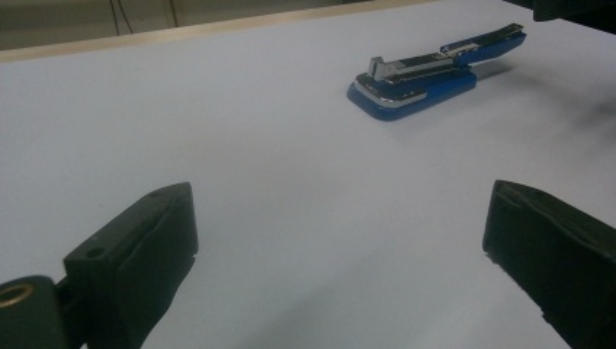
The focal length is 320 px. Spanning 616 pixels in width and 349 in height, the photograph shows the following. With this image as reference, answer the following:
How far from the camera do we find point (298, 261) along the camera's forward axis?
167mm

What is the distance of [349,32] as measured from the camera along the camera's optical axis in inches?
15.75

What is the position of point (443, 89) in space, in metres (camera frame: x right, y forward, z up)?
(0.125, 0.290, 0.079)

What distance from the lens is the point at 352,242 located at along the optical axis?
0.177m

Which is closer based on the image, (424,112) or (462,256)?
(462,256)

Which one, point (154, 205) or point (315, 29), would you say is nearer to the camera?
point (154, 205)

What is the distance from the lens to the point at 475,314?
150mm

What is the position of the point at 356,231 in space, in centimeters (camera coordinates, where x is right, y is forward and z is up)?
(2.8, 18.2, -3.3)

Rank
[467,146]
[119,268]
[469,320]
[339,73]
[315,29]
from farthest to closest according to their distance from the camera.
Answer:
[315,29]
[339,73]
[467,146]
[469,320]
[119,268]

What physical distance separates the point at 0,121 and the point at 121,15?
3.864ft

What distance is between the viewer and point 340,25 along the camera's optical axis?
41.7cm

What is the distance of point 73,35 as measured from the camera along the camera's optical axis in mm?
1134

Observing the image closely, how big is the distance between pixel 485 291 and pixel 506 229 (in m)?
0.096

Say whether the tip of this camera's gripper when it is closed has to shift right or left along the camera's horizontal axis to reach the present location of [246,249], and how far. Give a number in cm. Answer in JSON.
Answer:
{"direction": "left", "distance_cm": 4.3}

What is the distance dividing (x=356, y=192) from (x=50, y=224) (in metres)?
0.178

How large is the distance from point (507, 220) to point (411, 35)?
1.262 ft

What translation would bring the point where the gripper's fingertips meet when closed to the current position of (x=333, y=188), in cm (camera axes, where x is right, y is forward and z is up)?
(0.7, 9.2, -0.1)

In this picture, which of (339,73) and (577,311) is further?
(339,73)

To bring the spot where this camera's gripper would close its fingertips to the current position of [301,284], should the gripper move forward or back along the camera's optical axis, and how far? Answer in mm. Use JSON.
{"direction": "forward", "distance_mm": 43}

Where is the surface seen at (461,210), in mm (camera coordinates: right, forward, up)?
(96, 197, -22)

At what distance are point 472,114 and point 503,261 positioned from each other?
231mm

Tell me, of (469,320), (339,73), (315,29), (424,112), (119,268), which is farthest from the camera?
(315,29)

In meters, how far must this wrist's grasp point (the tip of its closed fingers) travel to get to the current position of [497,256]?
0.053

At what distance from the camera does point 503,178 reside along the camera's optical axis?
0.222 metres

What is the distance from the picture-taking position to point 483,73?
341 millimetres

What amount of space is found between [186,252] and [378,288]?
10.7 centimetres

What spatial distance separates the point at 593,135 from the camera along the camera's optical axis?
26.6cm
